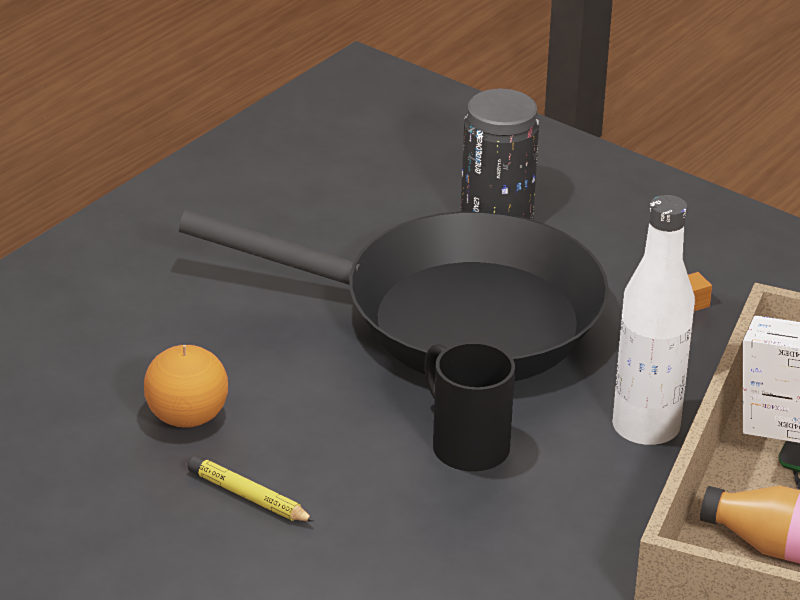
Please estimate how far the pan at (454, 283) lies from the bottle at (655, 332). Report lengths in feet.
1.0 feet
What's the range from the camera to the bottle at (655, 332) in feet?
6.6 feet
Compute the depth of the mug at (471, 404) in camera coordinates. Report lengths in feet.
6.6 feet
Please determine how far apart the marker at (247, 489) and the spot at (30, 102) are. Report lengths in feet.
6.3 feet
Tell me the distance from the viewpoint to the pan at (454, 283). Report lengths in feet.
7.5 feet
